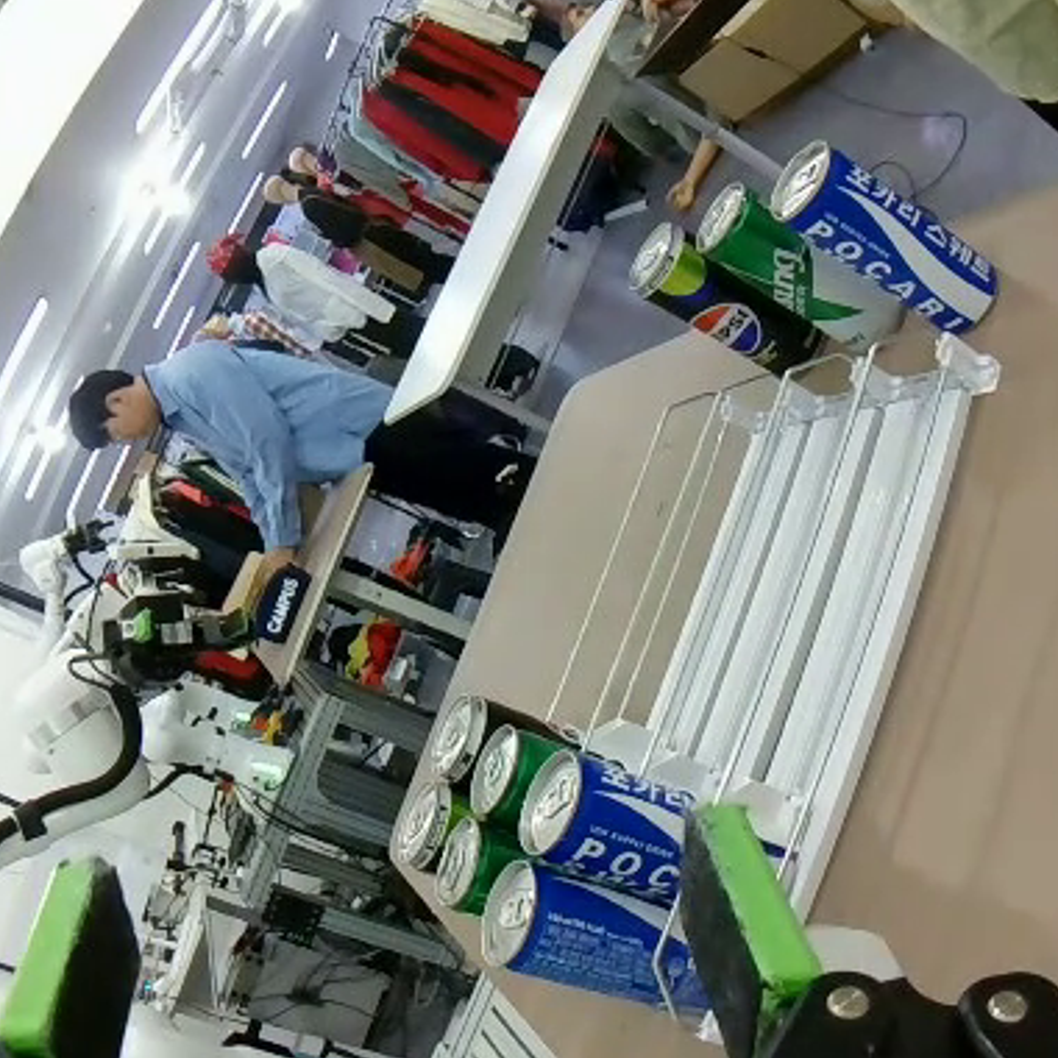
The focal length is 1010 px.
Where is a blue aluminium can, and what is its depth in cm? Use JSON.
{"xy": [599, 822], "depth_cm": 44.1}
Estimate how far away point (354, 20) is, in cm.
512.3
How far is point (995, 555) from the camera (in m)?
0.449
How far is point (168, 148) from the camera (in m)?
4.588
